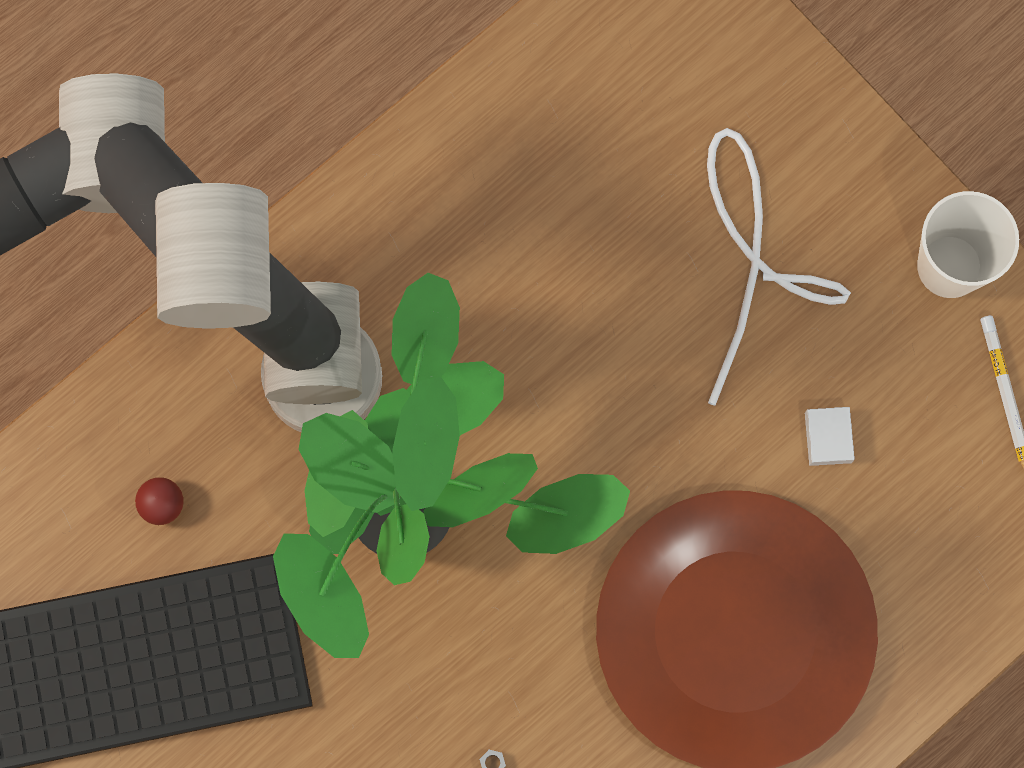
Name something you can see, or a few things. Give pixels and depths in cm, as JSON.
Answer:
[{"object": "plate", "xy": [736, 630], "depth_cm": 208.9}]

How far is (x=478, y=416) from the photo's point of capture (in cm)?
197.8

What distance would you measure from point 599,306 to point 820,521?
0.262 m

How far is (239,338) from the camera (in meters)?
2.139

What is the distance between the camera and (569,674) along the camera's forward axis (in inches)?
82.08

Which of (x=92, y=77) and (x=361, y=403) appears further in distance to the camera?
(x=361, y=403)

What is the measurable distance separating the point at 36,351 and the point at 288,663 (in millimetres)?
1014

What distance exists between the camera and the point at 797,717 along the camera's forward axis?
206.9cm

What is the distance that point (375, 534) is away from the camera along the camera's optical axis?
79.89 inches

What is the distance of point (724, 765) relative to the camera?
205.4cm

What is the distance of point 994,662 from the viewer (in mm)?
2090

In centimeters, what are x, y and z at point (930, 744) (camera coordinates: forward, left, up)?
(288.8, -48.1, -41.4)

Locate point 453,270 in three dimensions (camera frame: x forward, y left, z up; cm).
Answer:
(215.2, 5.0, 9.7)

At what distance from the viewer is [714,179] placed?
85.19 inches

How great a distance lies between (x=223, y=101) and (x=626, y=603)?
1.170 metres

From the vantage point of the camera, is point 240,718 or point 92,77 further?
point 240,718

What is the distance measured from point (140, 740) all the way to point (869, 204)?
76.6cm
